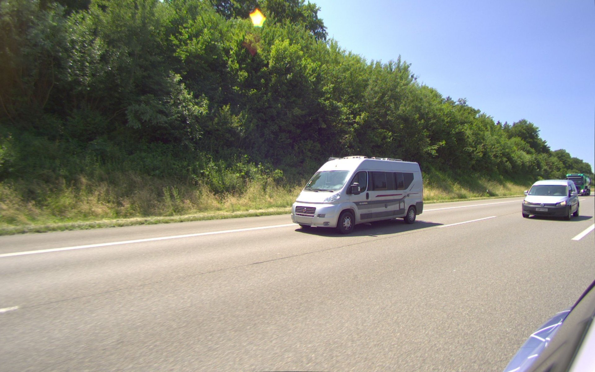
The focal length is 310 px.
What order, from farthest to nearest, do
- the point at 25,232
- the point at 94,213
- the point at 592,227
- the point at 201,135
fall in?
the point at 201,135 → the point at 94,213 → the point at 592,227 → the point at 25,232

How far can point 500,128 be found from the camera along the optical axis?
231ft

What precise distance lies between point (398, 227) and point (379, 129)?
26.2m

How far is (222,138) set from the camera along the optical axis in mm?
22926

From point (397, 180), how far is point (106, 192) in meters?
12.8

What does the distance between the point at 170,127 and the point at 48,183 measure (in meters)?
7.17

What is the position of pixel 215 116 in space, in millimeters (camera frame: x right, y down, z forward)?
(-5707, -4645, 22461)

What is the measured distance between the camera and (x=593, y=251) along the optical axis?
6.93 m

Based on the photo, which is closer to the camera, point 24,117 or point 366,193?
point 366,193

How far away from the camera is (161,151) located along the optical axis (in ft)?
61.6

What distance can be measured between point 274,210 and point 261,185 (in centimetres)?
503

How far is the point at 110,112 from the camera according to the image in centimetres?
1941

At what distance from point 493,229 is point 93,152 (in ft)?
59.3

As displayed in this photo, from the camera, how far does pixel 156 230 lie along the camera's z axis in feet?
32.5

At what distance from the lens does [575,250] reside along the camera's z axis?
7.02 metres

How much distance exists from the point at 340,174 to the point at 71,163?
1255 cm

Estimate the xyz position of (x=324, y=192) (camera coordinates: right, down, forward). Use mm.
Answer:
(1028, 335, 10147)

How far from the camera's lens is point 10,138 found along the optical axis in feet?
45.2

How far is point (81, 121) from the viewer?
1703cm

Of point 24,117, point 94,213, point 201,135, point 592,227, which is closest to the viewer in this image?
point 592,227

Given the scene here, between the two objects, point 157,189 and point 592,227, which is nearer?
point 592,227

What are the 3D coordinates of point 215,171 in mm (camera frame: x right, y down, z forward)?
(-4779, -627, 18769)

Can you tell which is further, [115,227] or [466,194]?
[466,194]
